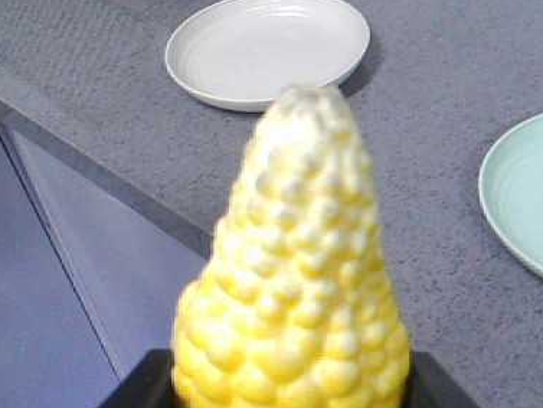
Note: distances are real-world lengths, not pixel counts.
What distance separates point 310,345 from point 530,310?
1.330 ft

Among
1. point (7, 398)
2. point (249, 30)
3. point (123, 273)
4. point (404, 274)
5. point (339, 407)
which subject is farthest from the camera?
point (7, 398)

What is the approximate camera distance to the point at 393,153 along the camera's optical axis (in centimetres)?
59.5

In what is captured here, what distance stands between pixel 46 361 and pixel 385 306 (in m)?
1.005

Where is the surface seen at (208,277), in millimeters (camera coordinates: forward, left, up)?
(106, 9, -11)

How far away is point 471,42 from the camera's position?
702mm

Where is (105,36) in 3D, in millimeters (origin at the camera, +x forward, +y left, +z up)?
(799, 182, 184)

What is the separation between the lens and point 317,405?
9.8 centimetres

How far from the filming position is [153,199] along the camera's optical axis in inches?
23.40

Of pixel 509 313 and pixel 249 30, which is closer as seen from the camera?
pixel 509 313

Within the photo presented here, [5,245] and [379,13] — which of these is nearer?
[379,13]

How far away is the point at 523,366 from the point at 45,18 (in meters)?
0.665

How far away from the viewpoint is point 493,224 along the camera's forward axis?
0.486m

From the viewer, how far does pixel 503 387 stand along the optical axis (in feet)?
1.404

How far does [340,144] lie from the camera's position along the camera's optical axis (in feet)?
0.321

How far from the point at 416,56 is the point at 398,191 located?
0.194m

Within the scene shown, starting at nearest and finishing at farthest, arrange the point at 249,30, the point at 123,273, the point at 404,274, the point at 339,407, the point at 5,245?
the point at 339,407 < the point at 404,274 < the point at 249,30 < the point at 123,273 < the point at 5,245

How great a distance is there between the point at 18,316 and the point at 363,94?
567 mm

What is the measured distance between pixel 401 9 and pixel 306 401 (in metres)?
0.722

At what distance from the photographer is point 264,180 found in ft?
0.320

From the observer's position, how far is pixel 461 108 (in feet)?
2.059

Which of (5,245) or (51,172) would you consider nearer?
(51,172)

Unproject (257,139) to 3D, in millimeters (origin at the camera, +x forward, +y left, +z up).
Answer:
(101, 2, 9)
